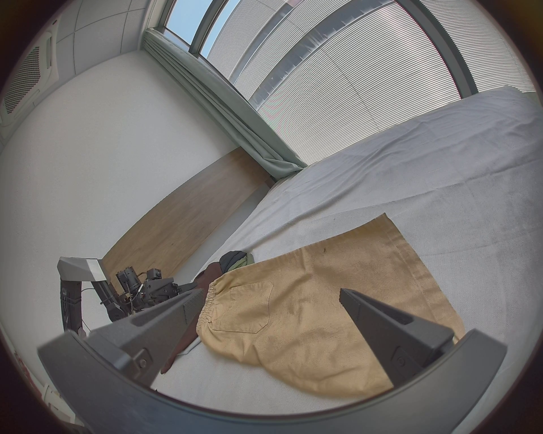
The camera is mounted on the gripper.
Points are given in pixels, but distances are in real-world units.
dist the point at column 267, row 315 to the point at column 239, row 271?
14.6 cm
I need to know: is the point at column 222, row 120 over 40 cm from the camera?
yes
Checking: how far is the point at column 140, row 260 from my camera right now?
66.0 cm
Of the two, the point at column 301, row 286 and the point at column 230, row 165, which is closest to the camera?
the point at column 301, row 286
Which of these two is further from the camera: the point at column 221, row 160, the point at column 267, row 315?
the point at column 221, row 160
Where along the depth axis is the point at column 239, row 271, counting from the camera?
36.7 cm
